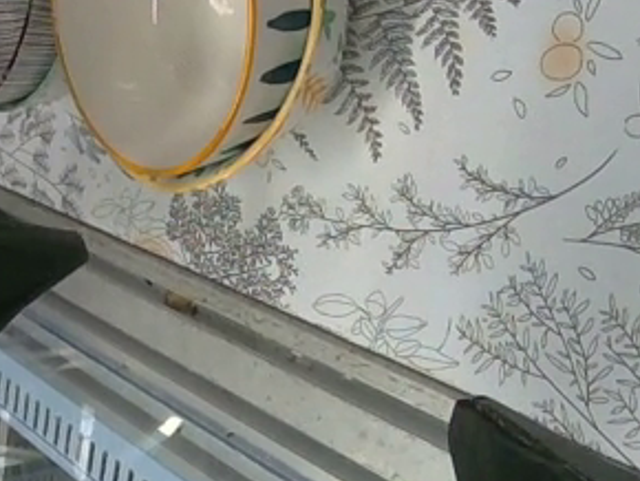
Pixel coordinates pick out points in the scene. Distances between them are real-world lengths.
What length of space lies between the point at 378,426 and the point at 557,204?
4.03 inches

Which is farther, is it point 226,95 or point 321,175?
point 321,175

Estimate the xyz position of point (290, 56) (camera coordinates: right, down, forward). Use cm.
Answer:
(-1.0, -5.6, 26.4)

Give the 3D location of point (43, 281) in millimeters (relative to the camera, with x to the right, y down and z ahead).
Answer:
(-87, 13, 263)

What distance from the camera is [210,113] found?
0.994 ft

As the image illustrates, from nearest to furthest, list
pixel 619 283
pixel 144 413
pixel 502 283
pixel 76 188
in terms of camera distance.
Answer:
pixel 619 283, pixel 502 283, pixel 144 413, pixel 76 188

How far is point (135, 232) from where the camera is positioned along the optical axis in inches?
15.90

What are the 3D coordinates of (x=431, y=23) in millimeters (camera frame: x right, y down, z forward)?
(36, -73, 298)

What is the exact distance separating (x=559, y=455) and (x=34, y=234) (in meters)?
0.190

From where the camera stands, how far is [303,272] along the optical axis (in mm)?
336

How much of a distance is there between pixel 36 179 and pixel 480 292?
274mm

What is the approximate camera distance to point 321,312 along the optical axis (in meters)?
0.331

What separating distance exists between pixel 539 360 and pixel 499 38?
101 millimetres

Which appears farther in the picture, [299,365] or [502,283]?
[299,365]

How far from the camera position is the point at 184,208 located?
38.1 cm

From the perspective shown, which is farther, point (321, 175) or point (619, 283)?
point (321, 175)

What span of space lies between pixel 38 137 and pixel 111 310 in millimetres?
111

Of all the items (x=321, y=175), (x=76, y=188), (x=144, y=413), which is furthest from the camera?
(x=76, y=188)

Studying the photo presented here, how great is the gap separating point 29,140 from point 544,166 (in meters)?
0.299

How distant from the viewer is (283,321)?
1.128 feet

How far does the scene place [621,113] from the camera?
0.845 feet

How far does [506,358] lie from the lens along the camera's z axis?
0.924 ft

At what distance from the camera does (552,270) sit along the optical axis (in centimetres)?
27.2
